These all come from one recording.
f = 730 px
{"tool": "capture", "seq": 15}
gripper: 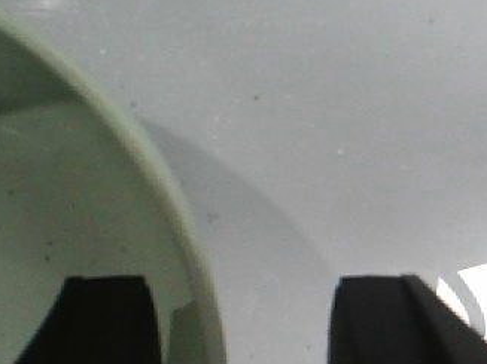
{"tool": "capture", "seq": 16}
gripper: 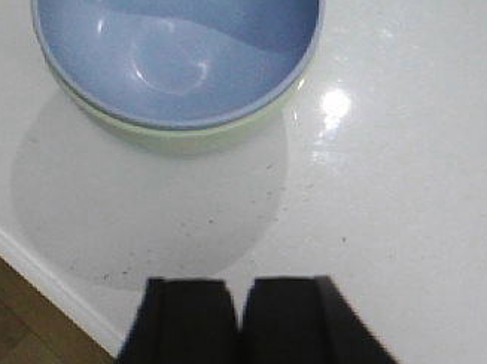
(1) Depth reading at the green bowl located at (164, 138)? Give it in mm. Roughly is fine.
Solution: 325
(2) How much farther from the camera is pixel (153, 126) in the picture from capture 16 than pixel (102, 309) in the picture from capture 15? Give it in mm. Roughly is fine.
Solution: 218
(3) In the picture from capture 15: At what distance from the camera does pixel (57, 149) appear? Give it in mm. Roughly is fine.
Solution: 165
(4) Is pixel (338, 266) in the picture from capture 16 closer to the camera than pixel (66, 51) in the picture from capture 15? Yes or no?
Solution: no
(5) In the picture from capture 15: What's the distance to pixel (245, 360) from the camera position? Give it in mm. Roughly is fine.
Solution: 175
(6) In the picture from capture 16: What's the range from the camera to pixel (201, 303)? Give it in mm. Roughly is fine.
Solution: 104
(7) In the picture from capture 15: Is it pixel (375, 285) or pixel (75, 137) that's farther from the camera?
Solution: pixel (75, 137)
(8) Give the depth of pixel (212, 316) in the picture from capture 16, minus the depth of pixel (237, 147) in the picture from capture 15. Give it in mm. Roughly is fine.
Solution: -66
